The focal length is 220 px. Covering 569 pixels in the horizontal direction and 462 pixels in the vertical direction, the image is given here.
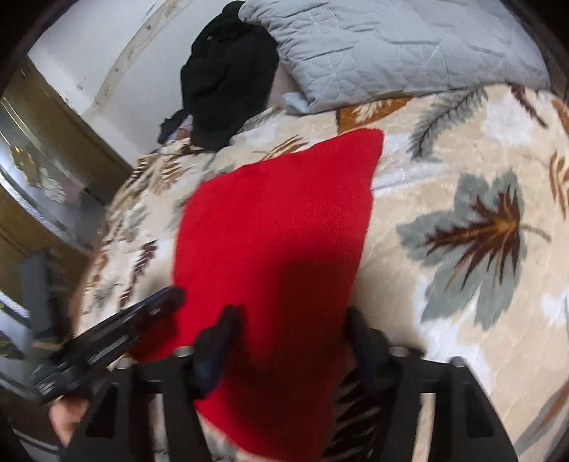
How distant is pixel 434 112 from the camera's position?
0.202 metres

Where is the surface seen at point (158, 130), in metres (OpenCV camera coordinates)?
(-0.674, -0.618, 0.862)

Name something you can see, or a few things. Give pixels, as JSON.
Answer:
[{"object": "wooden cabinet", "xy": [43, 149]}]

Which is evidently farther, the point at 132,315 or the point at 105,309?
the point at 105,309

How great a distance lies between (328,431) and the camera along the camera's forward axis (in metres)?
0.108

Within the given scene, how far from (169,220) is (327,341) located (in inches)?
14.17

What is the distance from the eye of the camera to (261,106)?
0.422 metres

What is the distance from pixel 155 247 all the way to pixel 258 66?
0.423m

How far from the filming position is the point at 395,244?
161 mm

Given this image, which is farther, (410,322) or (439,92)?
(439,92)

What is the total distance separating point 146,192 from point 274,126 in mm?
413

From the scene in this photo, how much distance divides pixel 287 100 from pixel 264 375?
0.397 m

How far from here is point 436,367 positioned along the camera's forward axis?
6.2 centimetres

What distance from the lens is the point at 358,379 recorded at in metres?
0.122

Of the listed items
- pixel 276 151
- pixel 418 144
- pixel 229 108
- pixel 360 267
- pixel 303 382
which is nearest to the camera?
pixel 303 382

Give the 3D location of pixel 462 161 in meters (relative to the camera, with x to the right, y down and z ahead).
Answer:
(0.178, -0.091, 0.158)

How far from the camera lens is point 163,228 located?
355mm

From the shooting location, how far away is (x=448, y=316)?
0.115m
